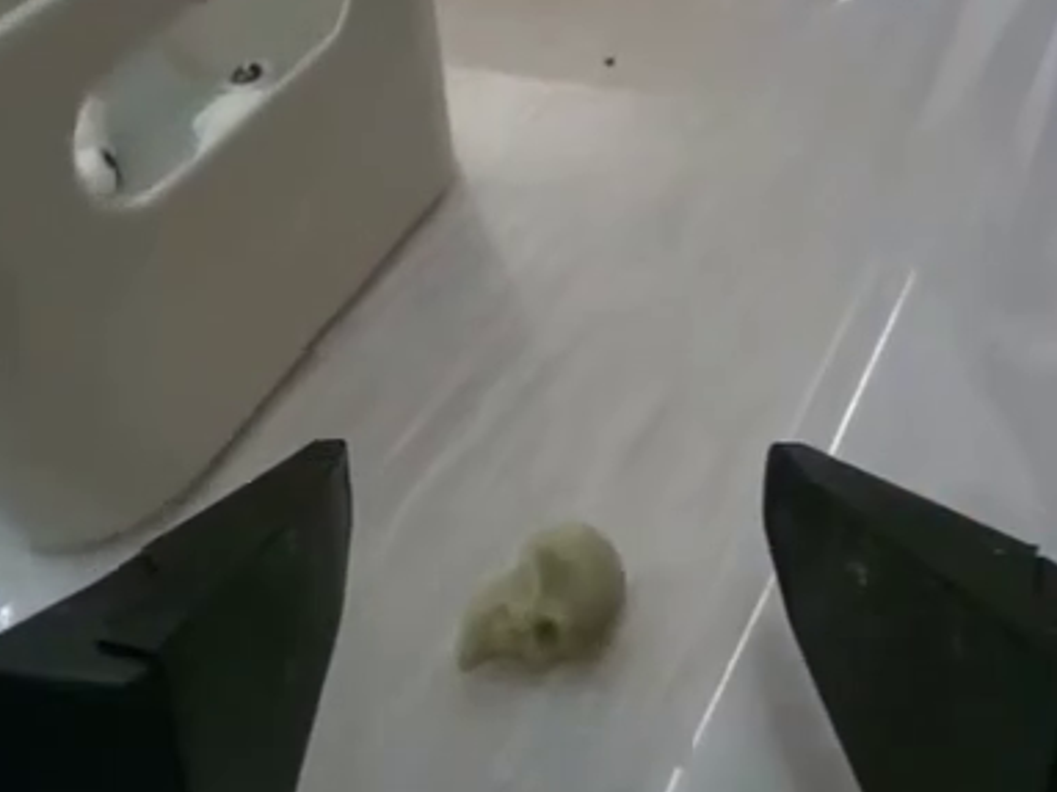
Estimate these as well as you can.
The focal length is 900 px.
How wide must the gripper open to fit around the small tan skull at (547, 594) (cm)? 2.1
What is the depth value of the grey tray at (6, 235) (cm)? 10.7
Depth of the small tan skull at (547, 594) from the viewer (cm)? 11.8
